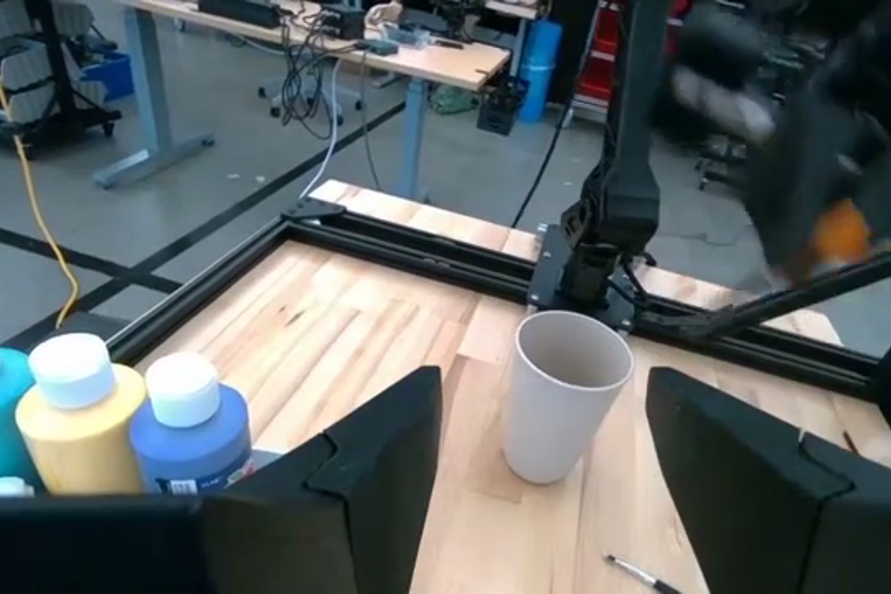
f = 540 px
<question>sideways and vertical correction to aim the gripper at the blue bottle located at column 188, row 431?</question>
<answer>left by 14.9 centimetres, then down by 8.0 centimetres</answer>
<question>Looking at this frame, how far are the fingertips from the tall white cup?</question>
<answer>about 30.2 centimetres</answer>
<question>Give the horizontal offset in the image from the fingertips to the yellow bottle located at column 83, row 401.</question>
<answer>left by 19.4 centimetres</answer>
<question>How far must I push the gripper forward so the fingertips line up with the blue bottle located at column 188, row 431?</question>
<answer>about 10.6 centimetres</answer>
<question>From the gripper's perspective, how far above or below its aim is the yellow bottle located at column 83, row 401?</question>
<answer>down by 6.6 centimetres</answer>
